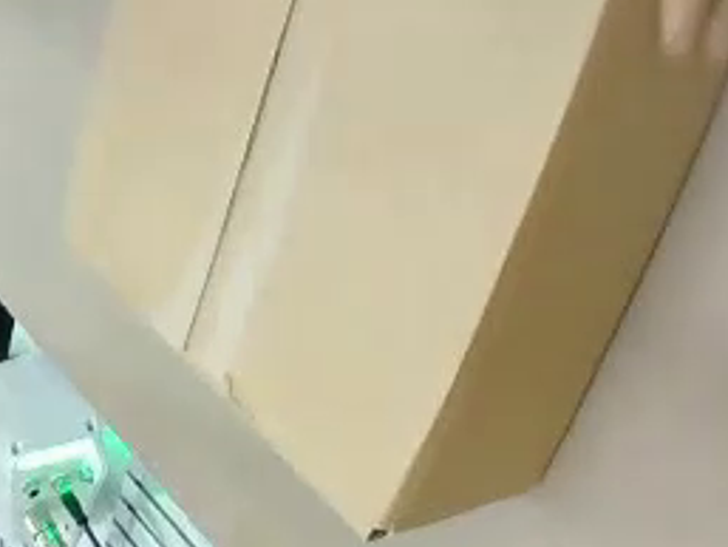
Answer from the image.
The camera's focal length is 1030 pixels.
<question>How far away from the viewer does the spot at column 579, row 208 sit? In centimeters, please.</question>
<answer>34.5 cm</answer>
<question>How far is the spot at column 590, row 182 from me, looking through this camera? In centimeters, please.</question>
<answer>34.1 cm</answer>
<question>how far apart the spot at column 618, row 500 and the spot at column 174, row 384
In centimeters, please.</question>
<answer>38.7 cm</answer>
<question>What is the depth value of the spot at column 644, row 384? In centimeters, please.</question>
<answer>42.0 cm</answer>
<question>Give the depth of the spot at column 426, row 486 relative to the camera. In centimeters, please.</question>
<answer>39.1 cm</answer>
<question>Let me know how far beyond the spot at column 718, row 344 the spot at column 174, row 384 sits along the viewing direction. In centimeters, please.</question>
<answer>33.7 cm</answer>
<question>Can you estimate how far the spot at column 644, row 384 is from the spot at column 590, row 182? In centimeters, please.</question>
<answer>11.6 cm</answer>
<question>I want to know how far the spot at column 579, row 208 is from the spot at column 718, row 344. In centimeters, please.</question>
<answer>9.5 cm</answer>
